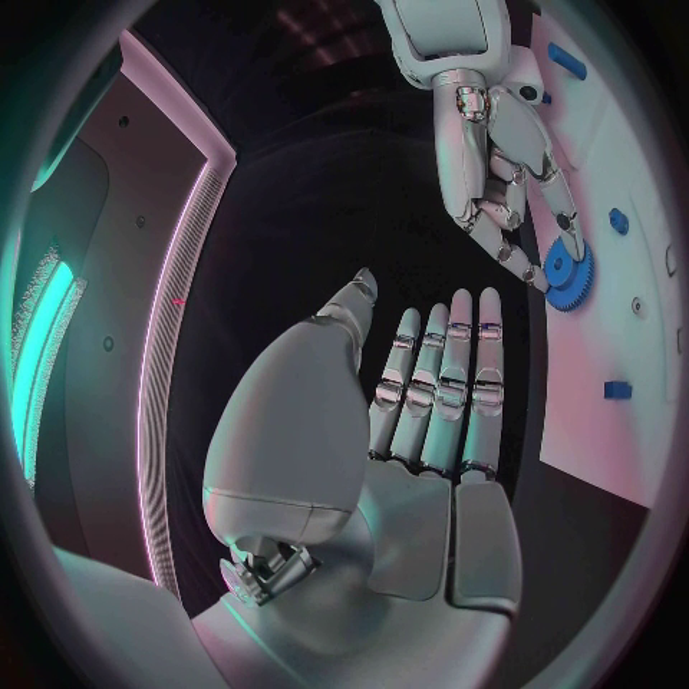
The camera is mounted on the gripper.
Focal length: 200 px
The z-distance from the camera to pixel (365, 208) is 56.4cm.
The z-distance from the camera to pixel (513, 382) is 37.2cm.
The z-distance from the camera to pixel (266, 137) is 99.7cm.
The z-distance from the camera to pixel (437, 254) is 45.8cm.
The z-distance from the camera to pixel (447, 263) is 44.5cm.
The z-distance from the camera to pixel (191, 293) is 93.5cm.
